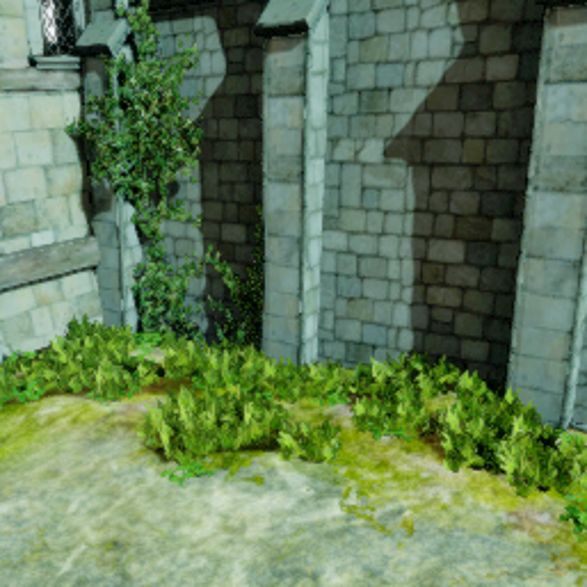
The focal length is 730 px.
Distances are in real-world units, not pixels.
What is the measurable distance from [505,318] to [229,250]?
451cm

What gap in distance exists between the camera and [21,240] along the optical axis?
464 inches

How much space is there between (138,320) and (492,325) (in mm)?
6355

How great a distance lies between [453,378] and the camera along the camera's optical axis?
31.4 ft

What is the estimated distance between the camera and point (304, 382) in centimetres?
963

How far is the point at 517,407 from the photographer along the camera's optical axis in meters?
8.48

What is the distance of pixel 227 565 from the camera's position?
20.8 feet

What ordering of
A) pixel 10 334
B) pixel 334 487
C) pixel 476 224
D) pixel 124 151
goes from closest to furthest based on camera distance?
pixel 334 487, pixel 476 224, pixel 10 334, pixel 124 151

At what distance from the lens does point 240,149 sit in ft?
37.7

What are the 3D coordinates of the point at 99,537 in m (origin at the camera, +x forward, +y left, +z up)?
(6.97, 1.95, -2.46)

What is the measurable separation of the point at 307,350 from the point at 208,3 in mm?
5454

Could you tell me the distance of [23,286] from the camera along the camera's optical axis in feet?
38.5

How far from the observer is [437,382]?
9.37 meters

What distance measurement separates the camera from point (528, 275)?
883 centimetres

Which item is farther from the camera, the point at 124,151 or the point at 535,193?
the point at 124,151

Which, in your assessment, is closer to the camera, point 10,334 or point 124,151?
point 10,334

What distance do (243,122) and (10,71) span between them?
3.65 metres

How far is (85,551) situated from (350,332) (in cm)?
527

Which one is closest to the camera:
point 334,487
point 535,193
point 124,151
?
point 334,487

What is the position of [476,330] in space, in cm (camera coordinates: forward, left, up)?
(978, -236, -54)

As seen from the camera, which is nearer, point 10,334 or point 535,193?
point 535,193

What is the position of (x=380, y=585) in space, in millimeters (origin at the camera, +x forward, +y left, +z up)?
(5861, -697, -2424)

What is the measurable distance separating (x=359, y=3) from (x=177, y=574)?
7601 millimetres
